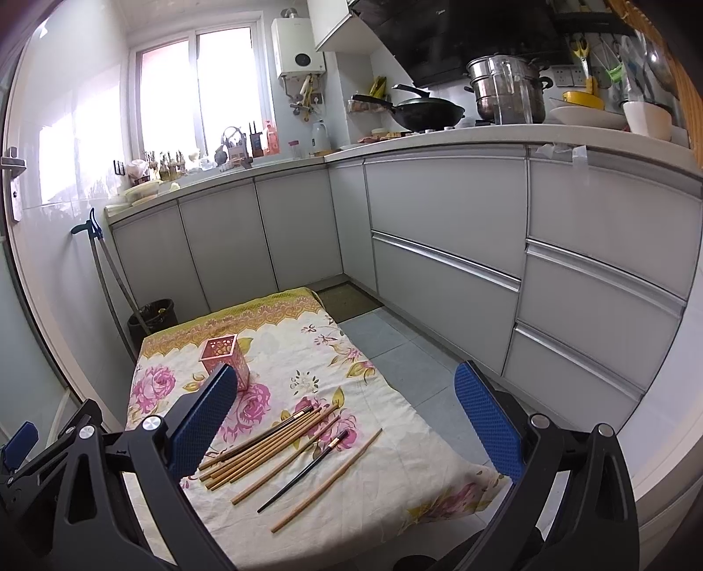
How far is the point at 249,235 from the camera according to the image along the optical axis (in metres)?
1.316

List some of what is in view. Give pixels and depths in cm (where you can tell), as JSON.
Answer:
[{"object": "black chopstick", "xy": [303, 471], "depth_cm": 33.9}, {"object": "wok", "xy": [422, 112], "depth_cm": 88.5}, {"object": "steel pot", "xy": [505, 88], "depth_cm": 46.9}, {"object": "floral-clothed table", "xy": [396, 479], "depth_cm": 31.0}, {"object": "pink perforated holder", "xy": [226, 360]}]

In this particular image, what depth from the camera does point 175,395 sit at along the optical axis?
0.512 m

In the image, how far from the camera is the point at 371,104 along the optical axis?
144.1 centimetres

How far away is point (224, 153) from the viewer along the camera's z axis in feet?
5.179

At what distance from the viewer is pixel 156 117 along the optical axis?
1.315 metres

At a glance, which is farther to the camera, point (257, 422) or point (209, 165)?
point (209, 165)

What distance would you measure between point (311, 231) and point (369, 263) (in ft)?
1.305

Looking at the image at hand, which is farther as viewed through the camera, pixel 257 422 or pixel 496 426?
pixel 257 422

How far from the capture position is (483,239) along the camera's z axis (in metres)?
0.653

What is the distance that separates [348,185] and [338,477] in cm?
119.9

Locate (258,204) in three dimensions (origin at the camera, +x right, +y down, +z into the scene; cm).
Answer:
(-44.8, -44.0, 128.1)

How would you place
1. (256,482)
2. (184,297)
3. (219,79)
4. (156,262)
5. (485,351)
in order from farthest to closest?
(219,79) → (184,297) → (156,262) → (485,351) → (256,482)

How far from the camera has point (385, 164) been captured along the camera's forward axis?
36.54 inches

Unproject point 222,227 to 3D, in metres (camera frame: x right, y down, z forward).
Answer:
(-0.623, -0.316, 1.237)

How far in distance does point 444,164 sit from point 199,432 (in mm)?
801

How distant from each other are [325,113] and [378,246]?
127.1cm

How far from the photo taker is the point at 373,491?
29.8cm
